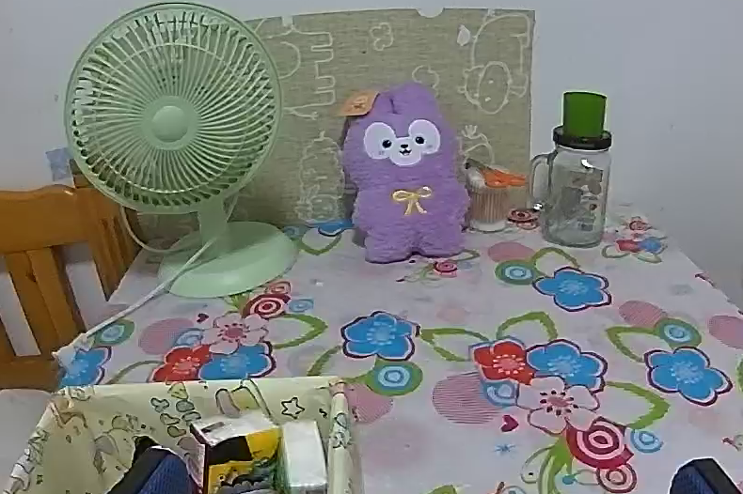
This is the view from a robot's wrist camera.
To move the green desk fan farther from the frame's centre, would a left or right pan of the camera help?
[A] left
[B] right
B
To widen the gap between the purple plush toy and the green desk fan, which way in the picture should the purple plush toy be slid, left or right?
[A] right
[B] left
A
